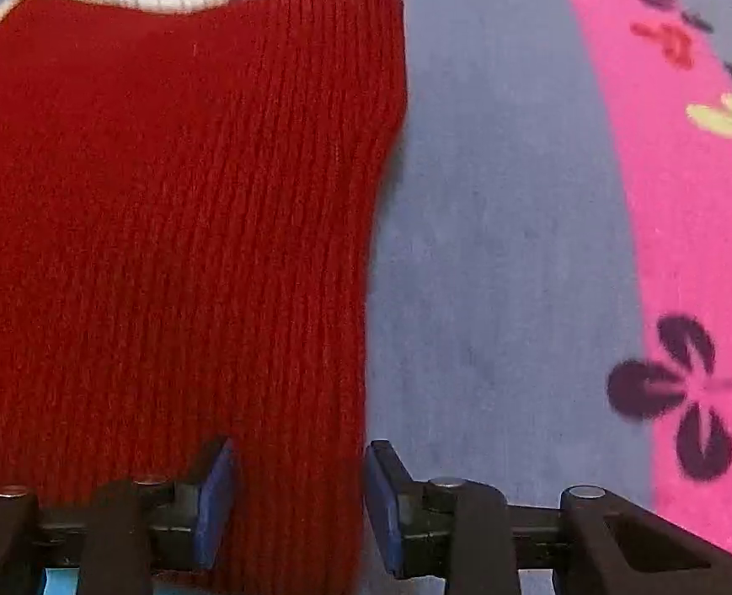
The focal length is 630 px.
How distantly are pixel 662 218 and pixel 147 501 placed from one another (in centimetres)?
25.6

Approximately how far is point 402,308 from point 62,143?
0.514 feet

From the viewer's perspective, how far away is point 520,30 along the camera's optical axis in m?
0.353

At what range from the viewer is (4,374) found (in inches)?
6.55

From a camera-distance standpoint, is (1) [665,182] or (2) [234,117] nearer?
(2) [234,117]

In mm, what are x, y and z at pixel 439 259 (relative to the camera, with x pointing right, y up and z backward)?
(29, 15, -249)

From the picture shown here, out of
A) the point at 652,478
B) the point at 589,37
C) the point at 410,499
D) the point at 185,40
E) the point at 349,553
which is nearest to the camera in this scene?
the point at 410,499

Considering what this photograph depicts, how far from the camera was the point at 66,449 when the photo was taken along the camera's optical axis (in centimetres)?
15.2

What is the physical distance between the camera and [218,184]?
0.221 metres

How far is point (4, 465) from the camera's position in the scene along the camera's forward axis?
149 millimetres

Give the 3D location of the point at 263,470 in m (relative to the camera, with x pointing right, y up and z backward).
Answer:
(-0.025, -0.043, -0.151)

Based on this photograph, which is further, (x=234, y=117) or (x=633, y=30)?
(x=633, y=30)

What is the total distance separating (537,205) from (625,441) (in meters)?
0.110

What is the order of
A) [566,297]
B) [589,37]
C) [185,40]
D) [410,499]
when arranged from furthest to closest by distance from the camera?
[589,37] → [185,40] → [566,297] → [410,499]

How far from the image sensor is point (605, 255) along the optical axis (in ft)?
0.832

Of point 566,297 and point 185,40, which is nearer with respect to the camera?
point 566,297

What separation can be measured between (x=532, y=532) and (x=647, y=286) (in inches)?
7.38

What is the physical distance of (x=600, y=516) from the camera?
0.083 m

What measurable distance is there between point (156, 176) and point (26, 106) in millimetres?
96

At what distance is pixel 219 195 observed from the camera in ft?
0.714

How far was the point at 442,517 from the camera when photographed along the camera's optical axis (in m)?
0.094

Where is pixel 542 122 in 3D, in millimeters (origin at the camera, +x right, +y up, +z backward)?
(90, 87, -301)

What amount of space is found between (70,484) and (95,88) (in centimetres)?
19.2
